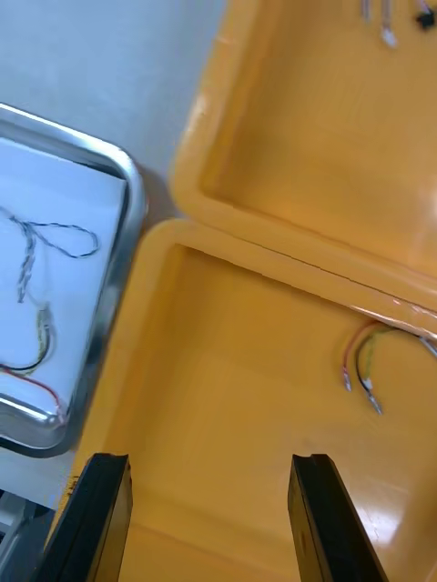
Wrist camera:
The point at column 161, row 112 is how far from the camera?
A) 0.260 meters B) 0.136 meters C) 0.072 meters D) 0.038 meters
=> A)
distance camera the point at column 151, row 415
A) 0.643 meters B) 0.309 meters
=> B)
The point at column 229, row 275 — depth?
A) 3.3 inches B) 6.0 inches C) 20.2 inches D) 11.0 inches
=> D)
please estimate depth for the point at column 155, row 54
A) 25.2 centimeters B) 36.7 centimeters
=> A)
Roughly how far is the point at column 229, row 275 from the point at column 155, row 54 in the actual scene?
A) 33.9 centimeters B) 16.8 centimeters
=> B)
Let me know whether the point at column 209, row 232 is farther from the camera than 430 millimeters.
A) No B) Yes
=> A)
